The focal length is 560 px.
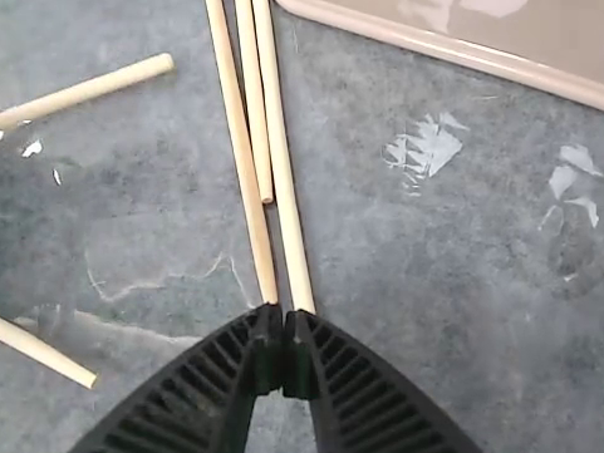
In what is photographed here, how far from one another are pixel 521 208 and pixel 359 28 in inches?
3.23

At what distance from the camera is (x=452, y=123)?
0.18 metres

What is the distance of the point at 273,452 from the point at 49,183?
0.391 ft

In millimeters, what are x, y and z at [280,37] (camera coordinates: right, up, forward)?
(-8, 68, 204)

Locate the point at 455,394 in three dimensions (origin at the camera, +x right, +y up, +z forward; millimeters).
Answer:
(42, -46, 152)

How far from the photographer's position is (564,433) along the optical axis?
0.472 feet

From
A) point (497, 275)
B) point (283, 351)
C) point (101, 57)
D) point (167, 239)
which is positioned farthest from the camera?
point (101, 57)

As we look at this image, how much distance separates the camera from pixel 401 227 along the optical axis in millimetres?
172

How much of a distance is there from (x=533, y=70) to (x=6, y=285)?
0.18 m

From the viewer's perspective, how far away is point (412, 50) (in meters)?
0.19

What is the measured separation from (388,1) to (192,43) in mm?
74

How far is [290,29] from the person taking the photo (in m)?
0.20

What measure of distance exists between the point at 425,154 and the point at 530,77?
0.04m

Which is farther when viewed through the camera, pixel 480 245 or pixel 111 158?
pixel 111 158

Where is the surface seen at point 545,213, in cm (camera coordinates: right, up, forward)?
(7.2, 0.4, 16.4)

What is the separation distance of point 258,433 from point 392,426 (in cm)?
7.9

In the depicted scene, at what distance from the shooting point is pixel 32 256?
19.2cm

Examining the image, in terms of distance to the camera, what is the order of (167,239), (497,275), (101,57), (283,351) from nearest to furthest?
(283,351) → (497,275) → (167,239) → (101,57)

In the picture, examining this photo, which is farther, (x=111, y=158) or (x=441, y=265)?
(x=111, y=158)

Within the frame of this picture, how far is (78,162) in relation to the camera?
20.2cm

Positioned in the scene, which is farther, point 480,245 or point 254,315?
point 480,245

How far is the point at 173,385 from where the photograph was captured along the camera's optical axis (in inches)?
4.04

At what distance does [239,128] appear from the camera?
190 millimetres
